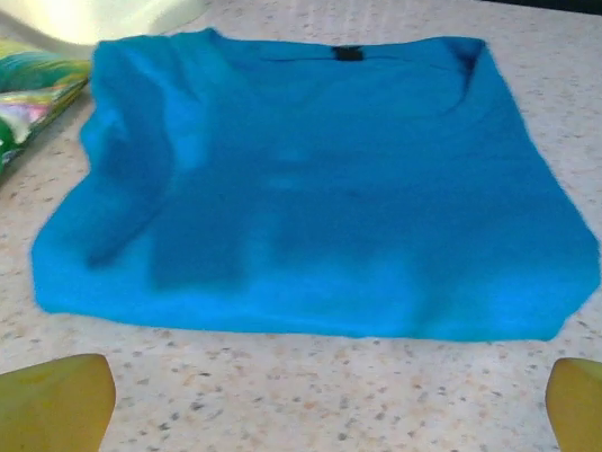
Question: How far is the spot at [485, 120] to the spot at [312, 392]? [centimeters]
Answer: Looks like 17.6 cm.

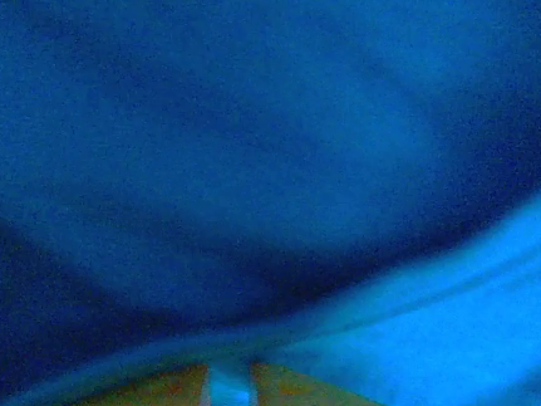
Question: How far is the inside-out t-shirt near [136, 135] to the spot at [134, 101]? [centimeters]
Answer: Looks like 0.6 cm.

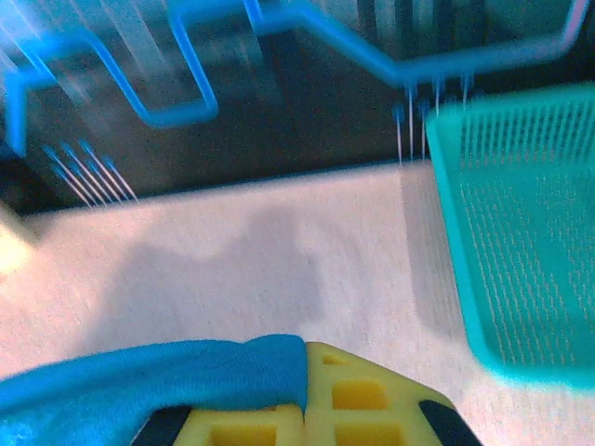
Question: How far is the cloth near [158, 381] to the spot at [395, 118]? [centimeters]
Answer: Looks like 53.5 cm.

